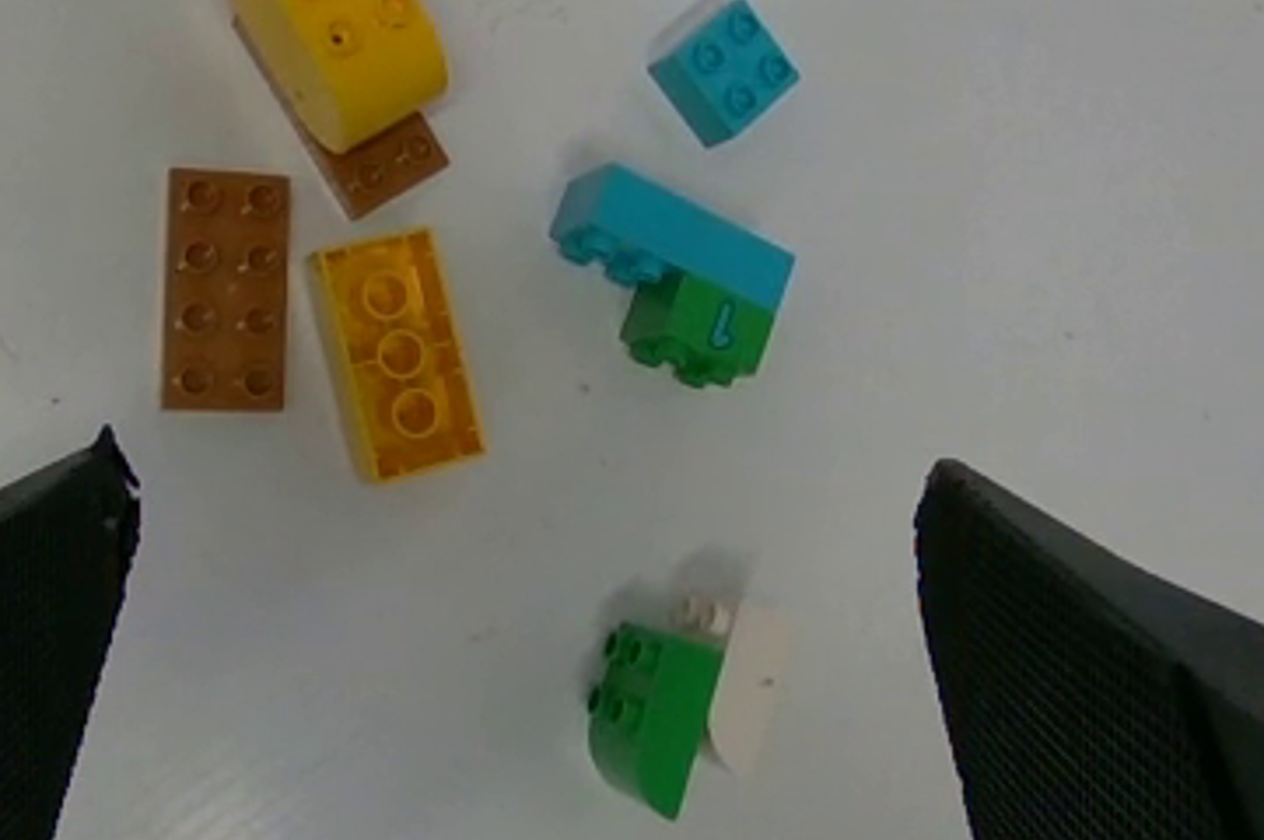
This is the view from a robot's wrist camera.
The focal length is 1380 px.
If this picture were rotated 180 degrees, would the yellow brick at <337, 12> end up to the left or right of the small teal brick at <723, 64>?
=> Right.
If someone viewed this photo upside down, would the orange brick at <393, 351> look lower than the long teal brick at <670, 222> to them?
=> No.
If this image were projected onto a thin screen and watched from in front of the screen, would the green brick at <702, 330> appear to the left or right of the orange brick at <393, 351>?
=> Right.
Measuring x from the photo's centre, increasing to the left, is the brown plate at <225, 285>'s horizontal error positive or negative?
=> Positive.
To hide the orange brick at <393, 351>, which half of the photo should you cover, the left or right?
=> Left.
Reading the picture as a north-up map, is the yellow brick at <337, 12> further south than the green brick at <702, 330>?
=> No.
